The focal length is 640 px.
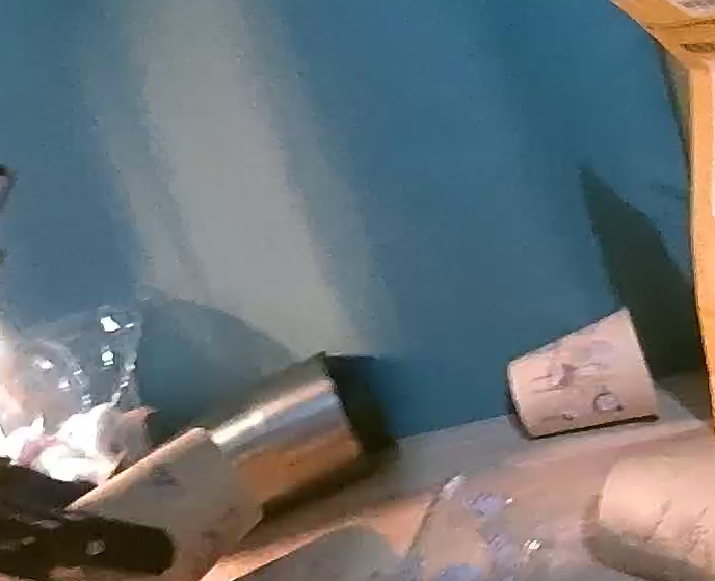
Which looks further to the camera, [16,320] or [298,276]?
[16,320]

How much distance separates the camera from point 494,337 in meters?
0.43

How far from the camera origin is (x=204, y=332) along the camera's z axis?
0.49 metres

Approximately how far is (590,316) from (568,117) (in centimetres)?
13.5

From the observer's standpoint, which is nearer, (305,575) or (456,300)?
(305,575)

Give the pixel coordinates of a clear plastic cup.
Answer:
[455,558]

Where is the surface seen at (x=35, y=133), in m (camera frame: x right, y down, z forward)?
(-0.250, -0.132, 0.440)

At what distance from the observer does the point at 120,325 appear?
0.50 meters

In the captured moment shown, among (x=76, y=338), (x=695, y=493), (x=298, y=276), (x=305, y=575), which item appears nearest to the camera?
(x=695, y=493)

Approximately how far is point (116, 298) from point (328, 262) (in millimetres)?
179

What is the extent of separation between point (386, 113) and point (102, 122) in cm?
20.7

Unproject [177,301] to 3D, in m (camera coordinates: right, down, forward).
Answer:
(-0.140, 0.003, 0.485)

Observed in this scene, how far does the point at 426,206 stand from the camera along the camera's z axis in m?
0.42

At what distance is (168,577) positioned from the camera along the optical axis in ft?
0.77

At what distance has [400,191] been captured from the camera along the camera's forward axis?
41.7 cm

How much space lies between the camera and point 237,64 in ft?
1.34

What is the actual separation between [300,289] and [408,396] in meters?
0.11

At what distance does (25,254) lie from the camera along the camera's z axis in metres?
0.47
